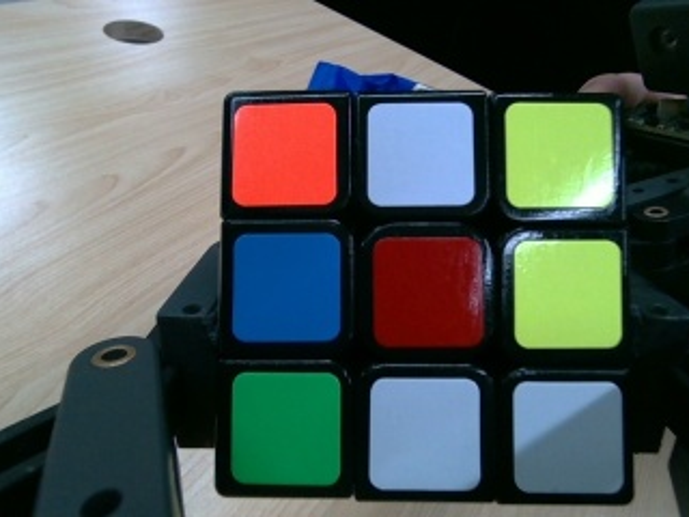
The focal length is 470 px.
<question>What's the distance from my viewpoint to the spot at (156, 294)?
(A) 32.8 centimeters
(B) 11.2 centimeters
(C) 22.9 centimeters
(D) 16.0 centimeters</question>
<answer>C</answer>
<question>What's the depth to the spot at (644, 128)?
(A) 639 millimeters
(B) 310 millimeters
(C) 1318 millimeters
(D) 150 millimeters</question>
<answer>D</answer>
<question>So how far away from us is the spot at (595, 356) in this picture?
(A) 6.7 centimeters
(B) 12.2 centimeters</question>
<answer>A</answer>
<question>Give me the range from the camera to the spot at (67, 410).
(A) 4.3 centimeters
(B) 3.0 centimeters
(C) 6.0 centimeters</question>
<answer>C</answer>
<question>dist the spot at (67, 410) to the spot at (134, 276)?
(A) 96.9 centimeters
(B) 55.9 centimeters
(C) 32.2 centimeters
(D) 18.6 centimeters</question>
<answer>D</answer>
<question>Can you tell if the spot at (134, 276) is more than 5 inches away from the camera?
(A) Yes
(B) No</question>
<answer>A</answer>
